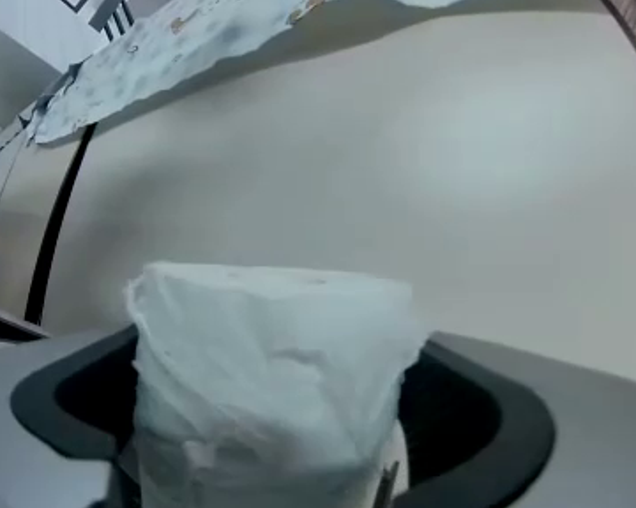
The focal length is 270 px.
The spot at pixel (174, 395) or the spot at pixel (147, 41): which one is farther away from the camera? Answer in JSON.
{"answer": "spot at pixel (147, 41)"}
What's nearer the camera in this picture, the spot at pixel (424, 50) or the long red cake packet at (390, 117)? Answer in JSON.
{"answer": null}
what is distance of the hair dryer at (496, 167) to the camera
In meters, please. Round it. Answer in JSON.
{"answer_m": null}
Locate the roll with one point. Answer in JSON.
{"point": [271, 387]}
